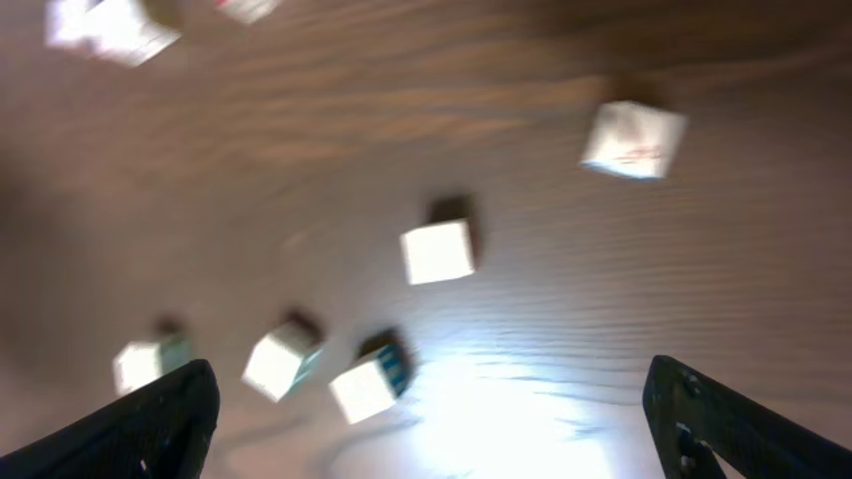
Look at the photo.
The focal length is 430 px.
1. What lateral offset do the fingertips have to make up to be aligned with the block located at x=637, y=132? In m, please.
0.101 to the right
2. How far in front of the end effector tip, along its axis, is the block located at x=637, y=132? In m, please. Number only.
0.135
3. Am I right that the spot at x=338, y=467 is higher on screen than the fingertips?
no
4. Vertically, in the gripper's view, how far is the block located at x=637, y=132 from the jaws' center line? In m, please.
0.032 up
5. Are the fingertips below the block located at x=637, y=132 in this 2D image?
yes
